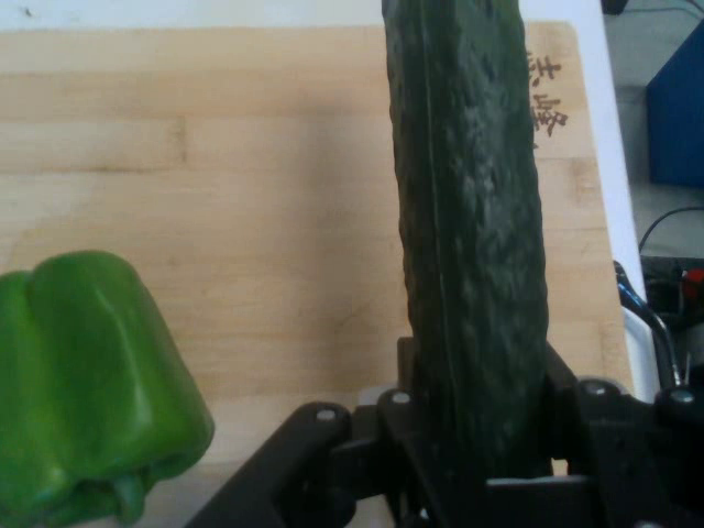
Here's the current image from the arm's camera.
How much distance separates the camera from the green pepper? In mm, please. About 195 mm.
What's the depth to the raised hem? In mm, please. I can't tell, because I don't see any raised hem.
